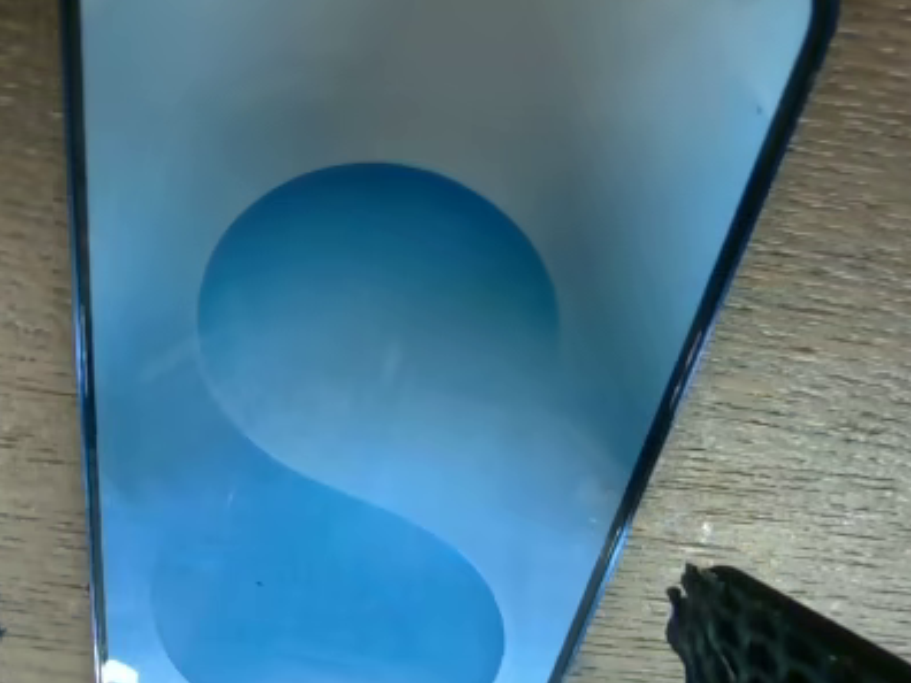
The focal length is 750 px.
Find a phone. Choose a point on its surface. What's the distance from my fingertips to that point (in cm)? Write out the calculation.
Where the fingertips would meet: pixel (342, 601), depth ≈ 9.5 cm
Phone: pixel (431, 127), depth ≈ 8.7 cm
Ahead = object depth - fingertip depth = 8.7 - 9.5 = -0.8 cm
Right of the fingertips ≈ 1.1 cm
Down from the fingertips ≈ -5.8 cm
Total distance = sqrt(ahead^2 + right^2 + down^2) = sqrt((-0.8)^2 + 1.1^2 + (-5.8)^2) = 6.0 cm
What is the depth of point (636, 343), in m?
0.099
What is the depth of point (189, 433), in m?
0.111
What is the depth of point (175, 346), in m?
0.105
